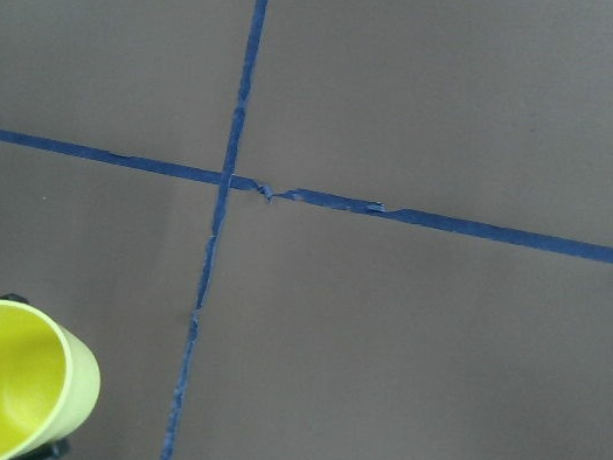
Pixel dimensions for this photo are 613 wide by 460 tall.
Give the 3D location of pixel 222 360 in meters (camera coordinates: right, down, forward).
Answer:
(-0.065, 0.101, 0.416)

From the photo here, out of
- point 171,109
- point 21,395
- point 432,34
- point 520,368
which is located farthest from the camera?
point 171,109

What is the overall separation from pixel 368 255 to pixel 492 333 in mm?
99

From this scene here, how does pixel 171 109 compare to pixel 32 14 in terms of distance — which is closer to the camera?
pixel 171 109

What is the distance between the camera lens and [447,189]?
0.381 meters

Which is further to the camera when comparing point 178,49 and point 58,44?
point 58,44

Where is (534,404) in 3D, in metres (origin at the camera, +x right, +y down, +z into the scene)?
(0.150, 0.115, 0.357)

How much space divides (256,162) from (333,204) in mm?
70

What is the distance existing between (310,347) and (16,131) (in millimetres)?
326

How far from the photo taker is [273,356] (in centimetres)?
40.5

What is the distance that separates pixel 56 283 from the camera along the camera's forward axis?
45.9cm

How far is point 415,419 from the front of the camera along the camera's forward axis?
37.6 centimetres

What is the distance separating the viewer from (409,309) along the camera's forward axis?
0.382 meters

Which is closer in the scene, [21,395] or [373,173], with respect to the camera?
[21,395]

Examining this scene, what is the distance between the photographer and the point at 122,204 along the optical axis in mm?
448

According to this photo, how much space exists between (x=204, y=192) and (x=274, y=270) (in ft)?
0.281

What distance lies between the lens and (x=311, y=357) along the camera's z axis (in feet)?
1.306

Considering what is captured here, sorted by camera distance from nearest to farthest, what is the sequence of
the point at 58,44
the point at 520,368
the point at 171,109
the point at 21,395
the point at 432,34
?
the point at 21,395 < the point at 520,368 < the point at 432,34 < the point at 171,109 < the point at 58,44

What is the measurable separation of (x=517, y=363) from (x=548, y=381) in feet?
0.070

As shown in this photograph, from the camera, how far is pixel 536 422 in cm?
35.6

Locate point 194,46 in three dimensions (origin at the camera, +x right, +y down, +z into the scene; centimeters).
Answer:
(-9.1, -14.9, 44.0)

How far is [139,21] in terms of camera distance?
1.493ft

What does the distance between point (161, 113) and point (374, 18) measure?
18.4 centimetres
